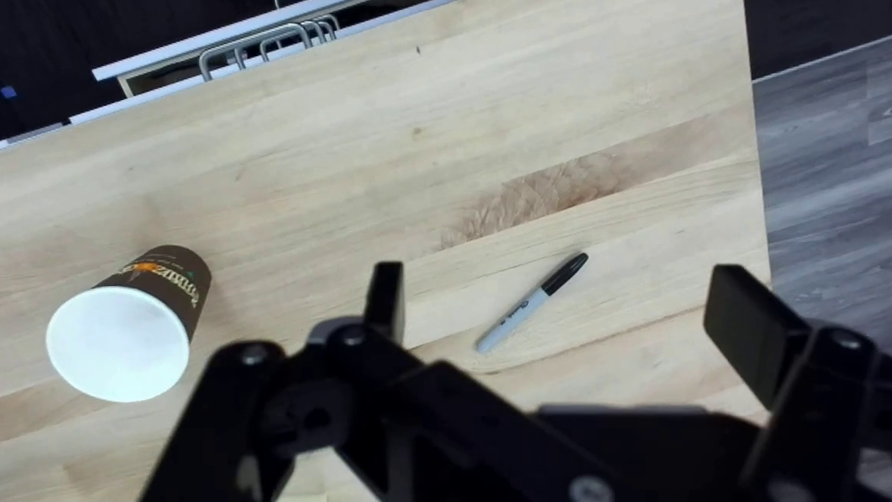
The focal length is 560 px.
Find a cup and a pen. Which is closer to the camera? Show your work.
Cup: at (119, 345), depth ≈ 38.7 cm
Pen: at (530, 304), depth ≈ 52.3 cm
Comparison: 38.7 < 52.3
Answer: cup
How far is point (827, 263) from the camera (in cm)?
162.7
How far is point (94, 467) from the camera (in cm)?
53.8
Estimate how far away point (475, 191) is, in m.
0.489
